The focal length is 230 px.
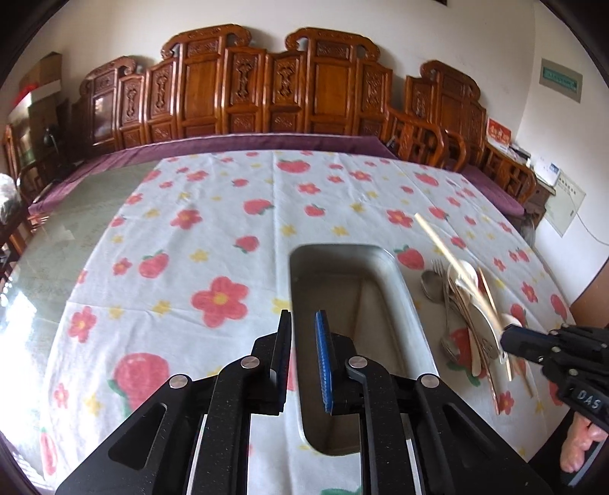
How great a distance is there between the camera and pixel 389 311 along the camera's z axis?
0.859 feet

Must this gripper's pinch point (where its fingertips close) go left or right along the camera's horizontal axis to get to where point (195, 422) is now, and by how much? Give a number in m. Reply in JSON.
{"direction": "left", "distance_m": 0.036}

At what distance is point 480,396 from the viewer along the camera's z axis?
185 mm

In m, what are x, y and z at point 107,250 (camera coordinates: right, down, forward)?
(-0.336, -0.014, 0.294)

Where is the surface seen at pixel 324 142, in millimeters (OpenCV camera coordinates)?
(93, -546, 1003)

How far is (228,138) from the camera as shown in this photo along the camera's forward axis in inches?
39.47

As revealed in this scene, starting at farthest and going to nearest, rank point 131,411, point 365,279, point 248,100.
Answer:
point 248,100
point 365,279
point 131,411

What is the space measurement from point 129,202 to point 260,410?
0.52 meters

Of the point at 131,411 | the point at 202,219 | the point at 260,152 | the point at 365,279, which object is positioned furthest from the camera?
the point at 260,152

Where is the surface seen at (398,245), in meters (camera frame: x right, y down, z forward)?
(0.153, -0.022, 0.359)

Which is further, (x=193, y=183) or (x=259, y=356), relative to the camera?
(x=193, y=183)

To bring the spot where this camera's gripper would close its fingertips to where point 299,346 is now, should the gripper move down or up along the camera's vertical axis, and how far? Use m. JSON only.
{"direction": "down", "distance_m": 0.055}

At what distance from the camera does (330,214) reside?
400mm

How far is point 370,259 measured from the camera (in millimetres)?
278

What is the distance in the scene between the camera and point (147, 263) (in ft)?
0.94

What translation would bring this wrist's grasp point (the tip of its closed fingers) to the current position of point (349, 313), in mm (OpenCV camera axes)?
(53, 29, 133)

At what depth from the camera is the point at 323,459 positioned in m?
0.15

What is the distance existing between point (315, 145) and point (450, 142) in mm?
619

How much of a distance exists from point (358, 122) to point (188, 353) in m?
1.32

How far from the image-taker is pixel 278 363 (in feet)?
0.26

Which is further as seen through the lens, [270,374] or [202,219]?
[202,219]

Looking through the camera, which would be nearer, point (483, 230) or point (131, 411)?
point (131, 411)

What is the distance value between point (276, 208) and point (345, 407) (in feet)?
1.20

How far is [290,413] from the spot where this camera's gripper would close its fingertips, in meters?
0.12

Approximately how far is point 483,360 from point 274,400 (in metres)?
0.29

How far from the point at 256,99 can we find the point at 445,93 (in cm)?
116.7

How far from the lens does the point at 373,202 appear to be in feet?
1.46
